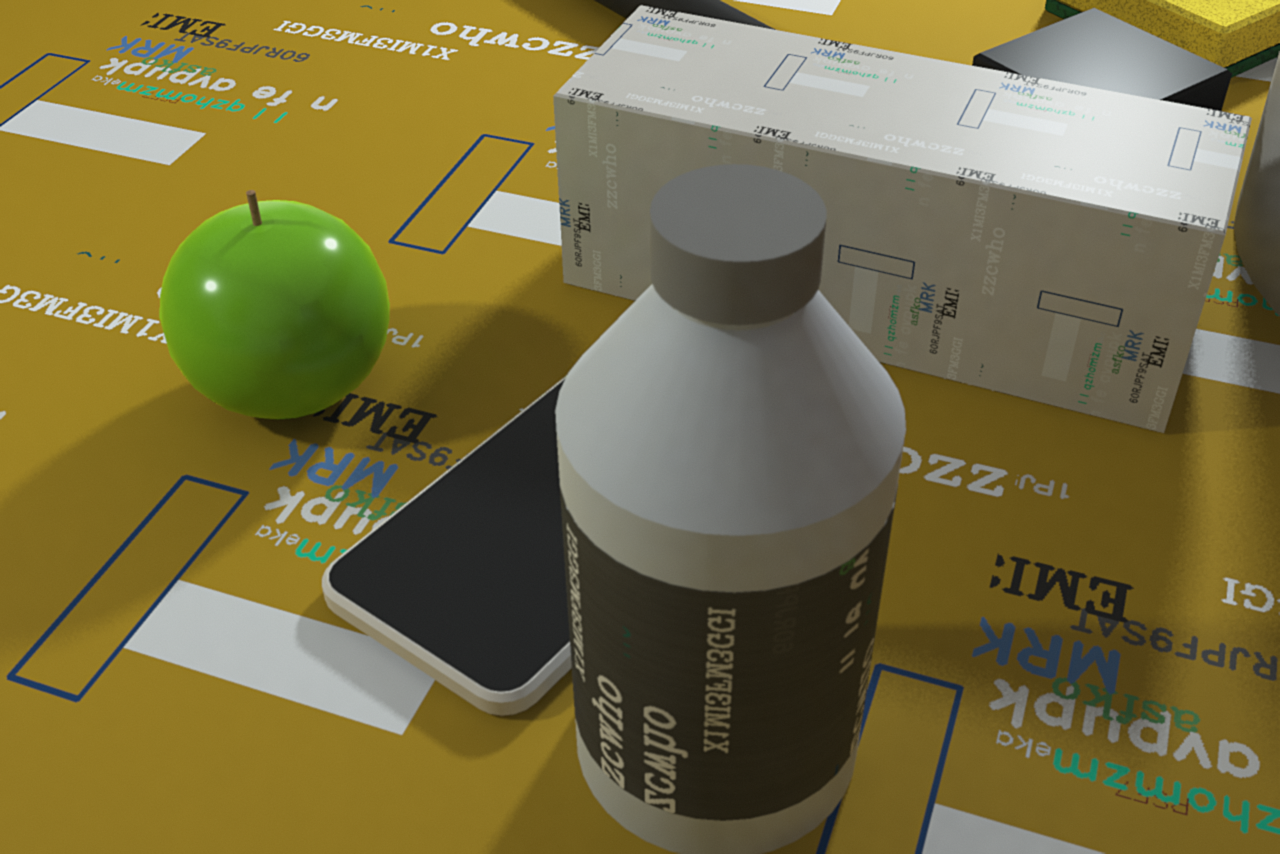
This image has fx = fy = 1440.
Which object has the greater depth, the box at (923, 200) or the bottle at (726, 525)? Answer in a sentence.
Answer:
The box is farther.
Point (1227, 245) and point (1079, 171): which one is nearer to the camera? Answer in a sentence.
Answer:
It's point (1079, 171).
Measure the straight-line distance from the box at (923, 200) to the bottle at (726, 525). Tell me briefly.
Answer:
Roughly 186 mm in a straight line.
